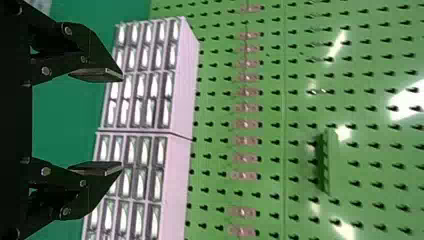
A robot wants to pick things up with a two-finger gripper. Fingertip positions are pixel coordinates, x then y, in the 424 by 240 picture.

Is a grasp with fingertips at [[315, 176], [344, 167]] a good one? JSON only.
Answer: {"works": true}

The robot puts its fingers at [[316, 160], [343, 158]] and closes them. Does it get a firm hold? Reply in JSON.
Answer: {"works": true}

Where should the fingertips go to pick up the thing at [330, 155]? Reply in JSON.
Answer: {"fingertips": [[320, 161], [340, 162]]}

